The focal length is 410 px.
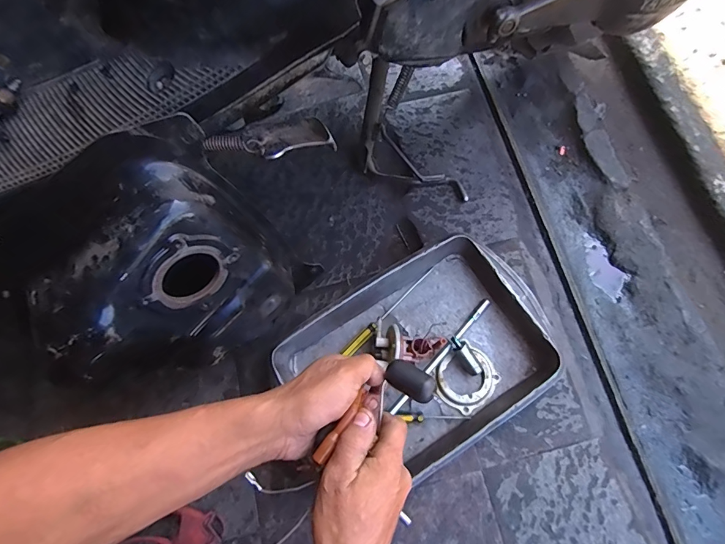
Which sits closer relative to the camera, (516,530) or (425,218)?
(516,530)

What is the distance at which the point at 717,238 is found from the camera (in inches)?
25.81

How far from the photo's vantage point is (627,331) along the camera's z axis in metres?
0.609

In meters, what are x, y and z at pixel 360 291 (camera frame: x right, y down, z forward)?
(-0.002, 0.027, 0.575)

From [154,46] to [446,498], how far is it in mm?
602

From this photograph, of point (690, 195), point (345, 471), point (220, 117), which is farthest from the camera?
point (690, 195)

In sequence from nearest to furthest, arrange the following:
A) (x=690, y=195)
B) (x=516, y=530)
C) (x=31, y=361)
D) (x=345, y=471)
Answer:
(x=345, y=471) < (x=516, y=530) < (x=31, y=361) < (x=690, y=195)

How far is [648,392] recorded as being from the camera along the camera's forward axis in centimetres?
58.0

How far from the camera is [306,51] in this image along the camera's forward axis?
33.8cm

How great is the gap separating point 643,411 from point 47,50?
876mm

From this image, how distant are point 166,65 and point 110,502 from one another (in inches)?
14.50

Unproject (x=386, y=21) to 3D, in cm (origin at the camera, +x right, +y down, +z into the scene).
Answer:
(2.2, -22.9, 37.2)

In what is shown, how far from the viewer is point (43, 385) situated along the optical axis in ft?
2.050

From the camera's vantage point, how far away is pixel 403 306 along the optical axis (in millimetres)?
608

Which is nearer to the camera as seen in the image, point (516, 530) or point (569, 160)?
point (516, 530)

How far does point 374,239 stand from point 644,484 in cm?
50.4

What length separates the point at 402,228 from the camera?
0.655 meters

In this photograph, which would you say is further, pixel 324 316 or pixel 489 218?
pixel 489 218

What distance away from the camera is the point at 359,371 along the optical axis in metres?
0.358

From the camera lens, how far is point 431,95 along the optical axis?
0.726 metres

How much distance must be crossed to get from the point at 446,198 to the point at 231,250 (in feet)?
1.217

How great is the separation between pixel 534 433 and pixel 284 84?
0.524m

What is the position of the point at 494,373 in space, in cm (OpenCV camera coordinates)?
(18.7, 14.2, 56.5)
